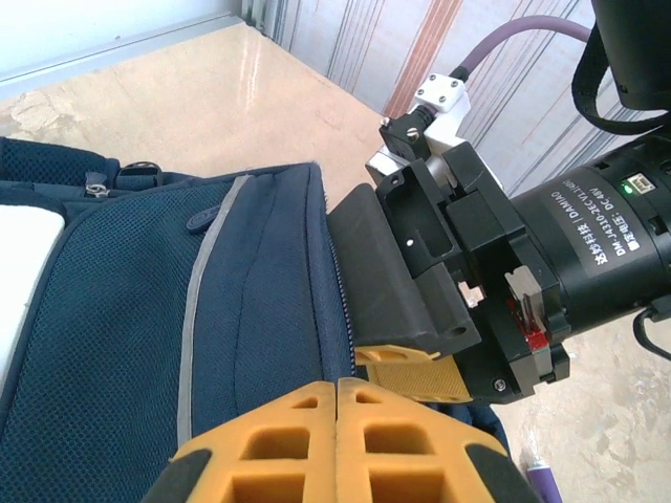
[request] Depth to the spot at pixel 444,256, please. Use inches. A rough figure will do.
[reply] 5
[request] what's the real distance the spot at pixel 521,50 to the spot at pixel 568,305
Use inches. A rough figure will do.
[reply] 16
[request] Measure how far the spot at pixel 285,453 and the spot at pixel 27,163 are from each other. Use inches. A rough figure will do.
[reply] 11
